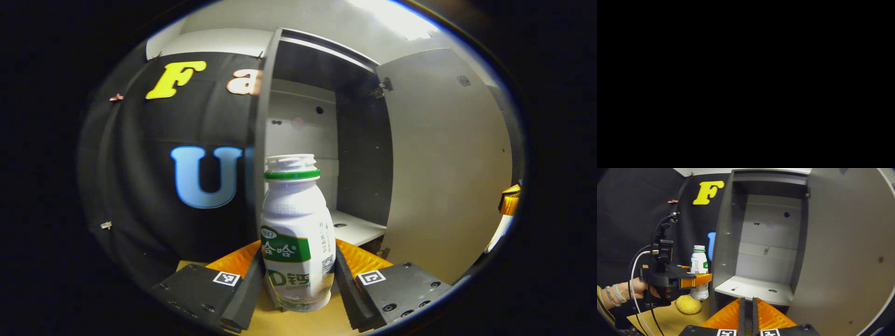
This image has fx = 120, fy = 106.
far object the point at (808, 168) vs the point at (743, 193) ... point at (808, 168)
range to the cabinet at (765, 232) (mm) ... 656
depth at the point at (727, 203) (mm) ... 432
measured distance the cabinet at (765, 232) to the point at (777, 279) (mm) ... 314
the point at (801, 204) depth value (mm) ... 589
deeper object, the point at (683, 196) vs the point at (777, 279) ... point at (683, 196)
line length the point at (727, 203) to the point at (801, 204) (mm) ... 456
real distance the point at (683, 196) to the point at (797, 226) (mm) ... 1062
